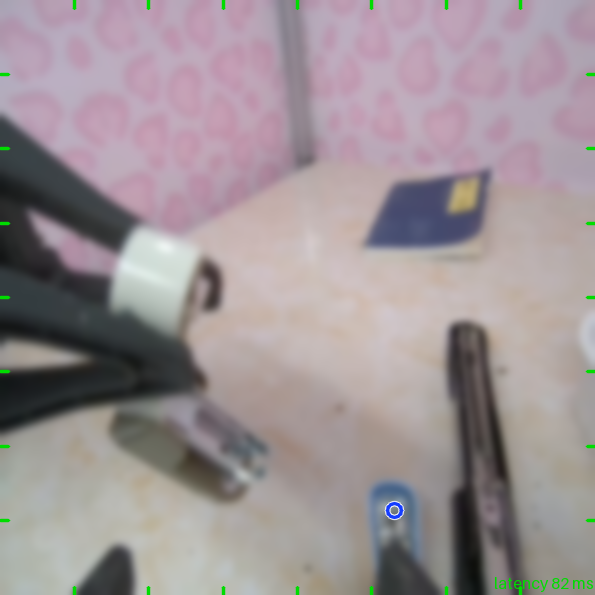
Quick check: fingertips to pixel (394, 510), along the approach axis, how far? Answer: 101 mm
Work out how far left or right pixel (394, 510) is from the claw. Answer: right: 84 mm
